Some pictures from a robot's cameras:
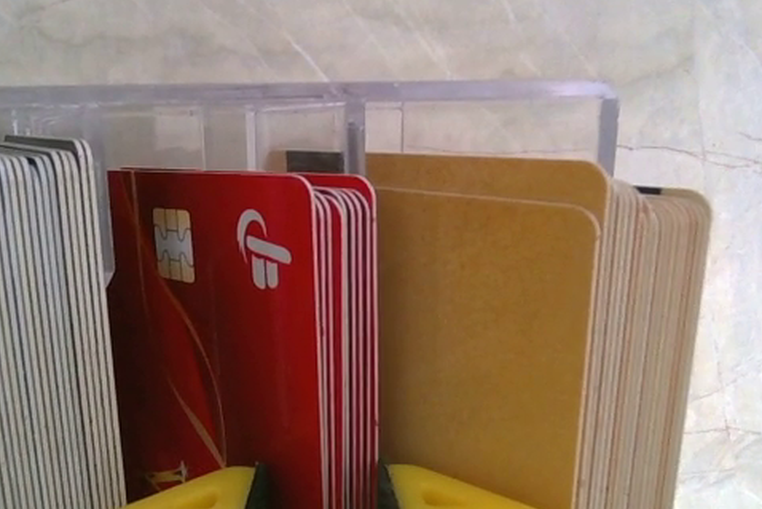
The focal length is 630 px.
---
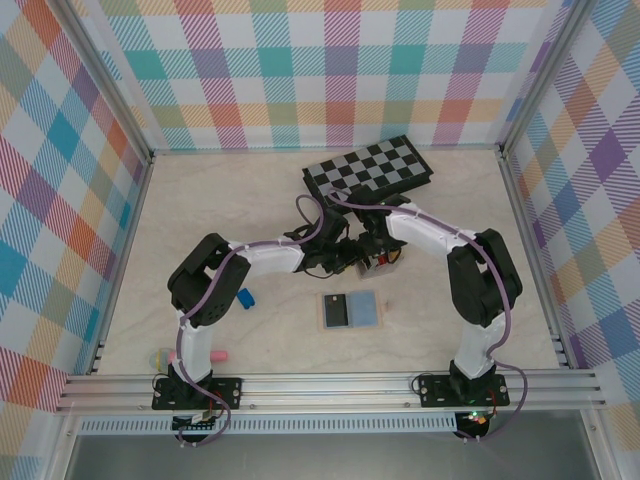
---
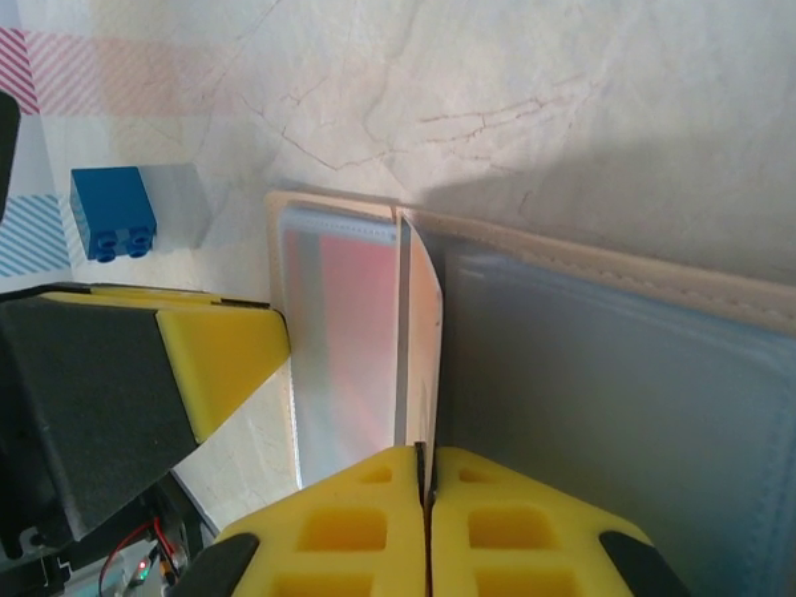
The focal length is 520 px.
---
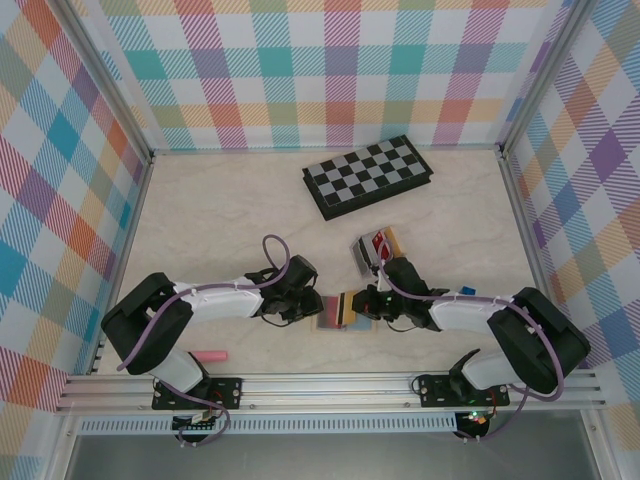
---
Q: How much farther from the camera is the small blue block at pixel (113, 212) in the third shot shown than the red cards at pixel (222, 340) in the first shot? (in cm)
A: 18.0 cm.
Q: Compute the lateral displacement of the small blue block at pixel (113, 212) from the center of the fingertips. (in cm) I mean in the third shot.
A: Left 16.2 cm.
